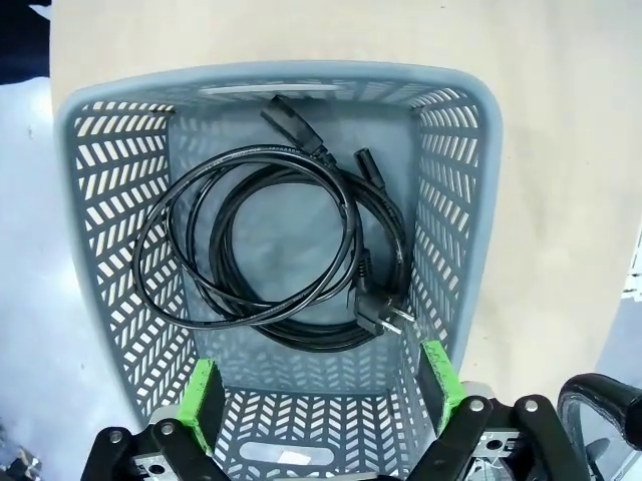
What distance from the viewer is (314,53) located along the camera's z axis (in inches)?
9.40

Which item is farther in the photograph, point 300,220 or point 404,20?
point 300,220

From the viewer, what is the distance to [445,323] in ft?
0.67

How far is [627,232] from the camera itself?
28.5cm

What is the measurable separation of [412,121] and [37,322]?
1.96m

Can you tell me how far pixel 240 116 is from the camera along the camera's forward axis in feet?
0.85

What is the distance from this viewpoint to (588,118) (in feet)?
0.80

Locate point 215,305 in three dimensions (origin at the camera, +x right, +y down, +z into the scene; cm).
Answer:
(-10.0, 4.1, 31.1)

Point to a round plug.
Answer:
(372, 307)

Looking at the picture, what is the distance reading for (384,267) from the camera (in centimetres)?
30.0

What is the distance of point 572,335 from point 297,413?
0.31 m

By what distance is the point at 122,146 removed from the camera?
0.674 ft

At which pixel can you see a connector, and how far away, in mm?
(297, 125), 255 mm

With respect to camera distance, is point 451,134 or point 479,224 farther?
point 451,134

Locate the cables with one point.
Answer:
(272, 255)

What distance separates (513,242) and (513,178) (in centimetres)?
5.7

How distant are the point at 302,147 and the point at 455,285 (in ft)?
0.50

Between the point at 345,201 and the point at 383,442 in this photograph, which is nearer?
the point at 345,201

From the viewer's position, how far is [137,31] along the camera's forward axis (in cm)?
22.9

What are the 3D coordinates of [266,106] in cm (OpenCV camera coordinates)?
(-4.6, -11.5, 25.3)
